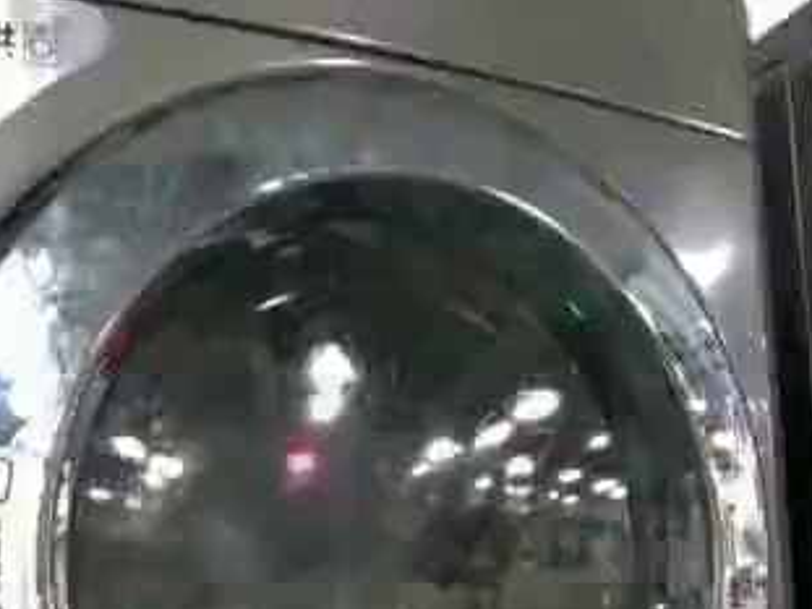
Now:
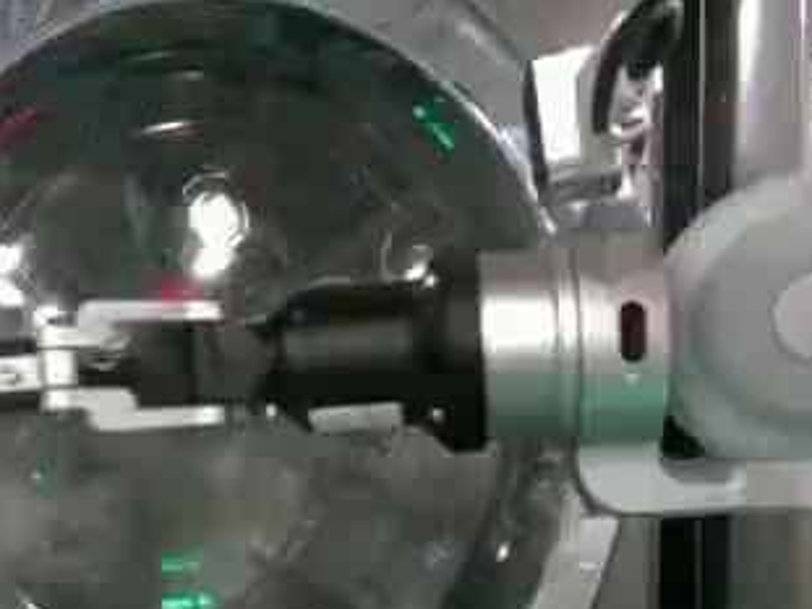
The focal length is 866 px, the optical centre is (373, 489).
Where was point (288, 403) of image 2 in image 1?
moved
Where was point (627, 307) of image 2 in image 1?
moved
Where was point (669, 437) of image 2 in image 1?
moved
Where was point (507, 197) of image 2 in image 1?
[632, 342]
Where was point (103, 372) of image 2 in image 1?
moved
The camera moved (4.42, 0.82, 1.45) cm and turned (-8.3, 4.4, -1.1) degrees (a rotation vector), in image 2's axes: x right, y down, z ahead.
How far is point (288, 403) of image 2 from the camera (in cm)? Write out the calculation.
In image 1: it moved, so can't triangulate
Depth: about 29.0 cm
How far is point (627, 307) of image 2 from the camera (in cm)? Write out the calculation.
In image 1: it moved, so can't triangulate
Depth: about 26.1 cm
